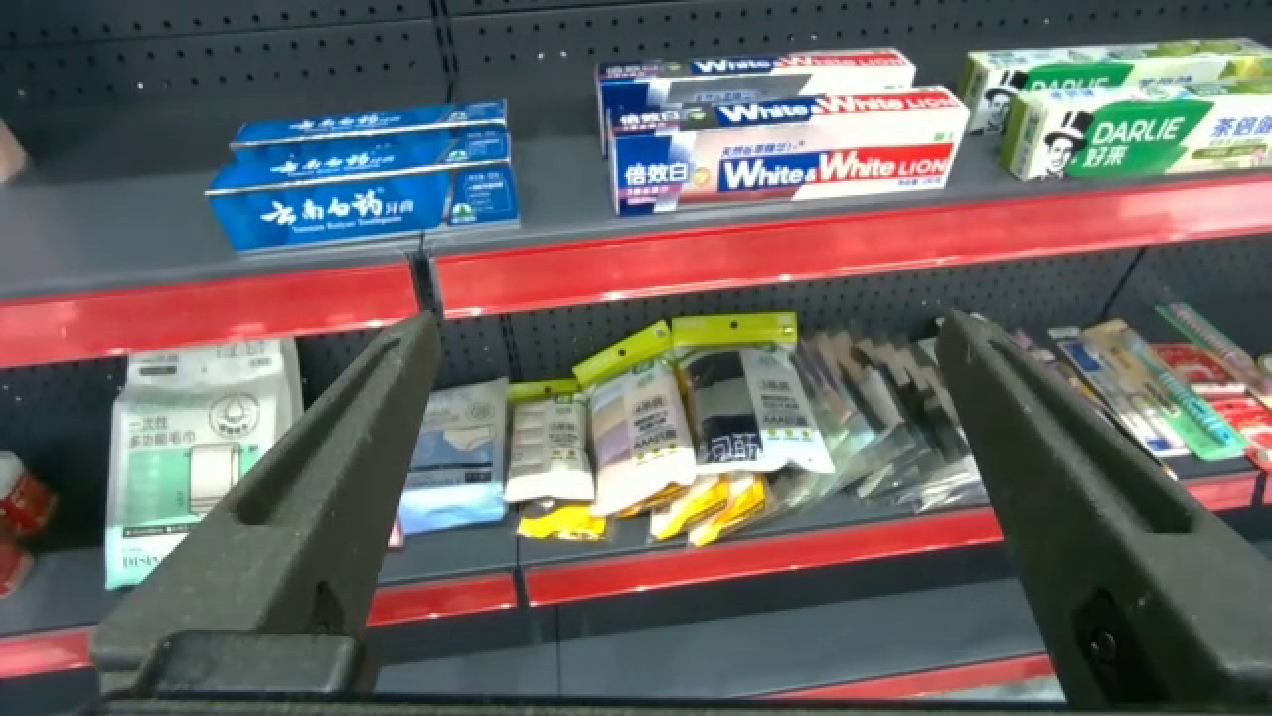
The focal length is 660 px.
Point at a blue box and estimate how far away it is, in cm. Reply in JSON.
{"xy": [386, 189], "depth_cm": 40.1}
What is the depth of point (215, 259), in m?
0.410
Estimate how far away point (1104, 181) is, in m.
0.435
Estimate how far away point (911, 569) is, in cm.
101.1
